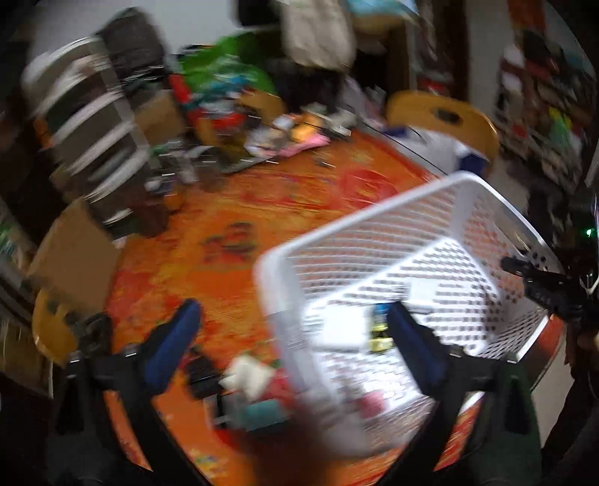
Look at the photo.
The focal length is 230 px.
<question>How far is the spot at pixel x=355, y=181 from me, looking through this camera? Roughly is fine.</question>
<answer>52 centimetres</answer>
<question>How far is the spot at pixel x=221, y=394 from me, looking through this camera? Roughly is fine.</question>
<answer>24 centimetres</answer>
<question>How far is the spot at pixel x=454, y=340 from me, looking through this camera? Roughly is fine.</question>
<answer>23 centimetres</answer>
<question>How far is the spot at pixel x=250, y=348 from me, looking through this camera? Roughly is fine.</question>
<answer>31 centimetres</answer>
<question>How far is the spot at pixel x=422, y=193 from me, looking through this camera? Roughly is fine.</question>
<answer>26 centimetres</answer>
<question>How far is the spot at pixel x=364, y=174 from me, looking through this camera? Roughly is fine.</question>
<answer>53 centimetres</answer>
